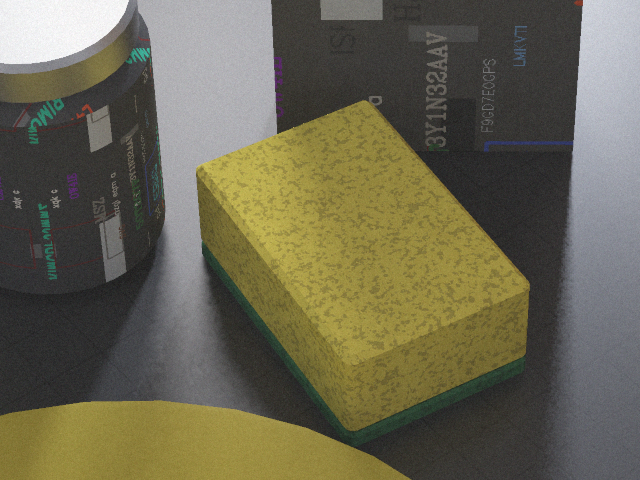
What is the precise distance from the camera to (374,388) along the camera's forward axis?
28.52 inches

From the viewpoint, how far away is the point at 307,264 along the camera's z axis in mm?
739

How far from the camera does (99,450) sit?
2.365 feet

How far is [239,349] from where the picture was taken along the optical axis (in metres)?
0.768

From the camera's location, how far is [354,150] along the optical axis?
77.3 centimetres

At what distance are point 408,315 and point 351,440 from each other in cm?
4.2

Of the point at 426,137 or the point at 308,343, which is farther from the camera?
the point at 426,137

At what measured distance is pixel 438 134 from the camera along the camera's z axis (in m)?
0.822

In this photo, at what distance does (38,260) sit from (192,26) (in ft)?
0.464

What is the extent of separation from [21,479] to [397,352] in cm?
11.3

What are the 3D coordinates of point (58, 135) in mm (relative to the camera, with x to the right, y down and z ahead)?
(-76, -30, 732)

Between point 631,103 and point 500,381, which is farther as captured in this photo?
point 631,103

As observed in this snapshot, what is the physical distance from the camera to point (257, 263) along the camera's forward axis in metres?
0.750

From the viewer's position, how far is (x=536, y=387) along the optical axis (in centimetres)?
75.4

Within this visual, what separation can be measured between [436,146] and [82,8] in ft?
0.478

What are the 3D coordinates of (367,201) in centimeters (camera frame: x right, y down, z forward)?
(1.4, -1.2, 75.7)
